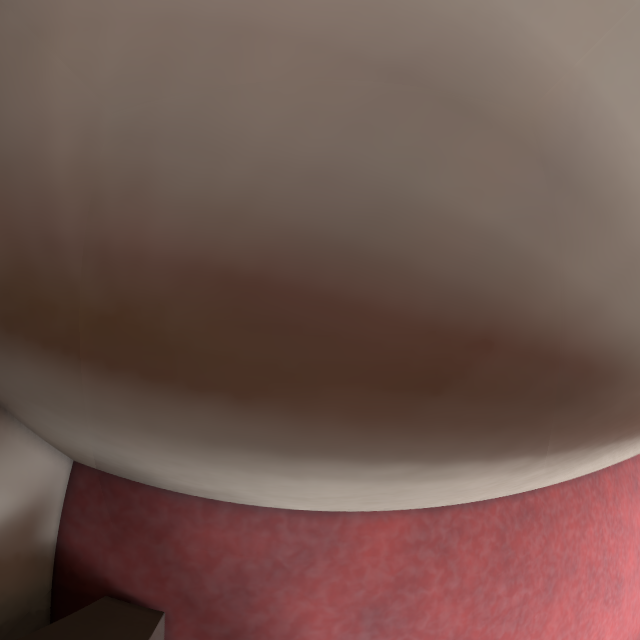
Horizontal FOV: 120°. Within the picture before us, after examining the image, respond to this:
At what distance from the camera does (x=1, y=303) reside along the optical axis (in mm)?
123

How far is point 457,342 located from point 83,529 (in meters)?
0.992

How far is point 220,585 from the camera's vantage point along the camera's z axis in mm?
574

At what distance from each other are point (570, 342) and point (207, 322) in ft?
0.676

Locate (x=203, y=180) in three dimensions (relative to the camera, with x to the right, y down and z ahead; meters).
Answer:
(-0.036, -0.043, 0.082)

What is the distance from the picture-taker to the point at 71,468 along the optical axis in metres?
0.611

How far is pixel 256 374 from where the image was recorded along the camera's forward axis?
16.7 centimetres

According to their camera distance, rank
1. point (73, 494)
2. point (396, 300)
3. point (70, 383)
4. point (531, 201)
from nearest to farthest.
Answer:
point (531, 201), point (396, 300), point (70, 383), point (73, 494)

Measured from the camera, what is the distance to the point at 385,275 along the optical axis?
0.365 ft

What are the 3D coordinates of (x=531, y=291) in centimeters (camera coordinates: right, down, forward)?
(9.5, -1.3, 11.4)

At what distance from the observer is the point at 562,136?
0.204ft

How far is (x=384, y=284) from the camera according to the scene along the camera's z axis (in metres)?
0.115

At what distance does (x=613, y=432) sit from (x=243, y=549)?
943 mm

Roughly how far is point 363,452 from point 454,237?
247 mm

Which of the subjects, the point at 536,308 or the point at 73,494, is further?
the point at 73,494

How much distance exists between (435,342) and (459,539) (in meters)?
1.149

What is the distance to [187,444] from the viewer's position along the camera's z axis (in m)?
0.290

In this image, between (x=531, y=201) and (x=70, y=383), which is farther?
(x=70, y=383)

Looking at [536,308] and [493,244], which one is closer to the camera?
[493,244]

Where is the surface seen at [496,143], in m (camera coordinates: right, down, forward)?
(0.052, -0.052, 0.069)

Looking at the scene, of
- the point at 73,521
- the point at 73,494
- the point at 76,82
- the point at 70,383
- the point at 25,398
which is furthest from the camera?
the point at 73,494

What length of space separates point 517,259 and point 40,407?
1.639 feet

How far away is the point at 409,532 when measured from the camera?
82.5cm
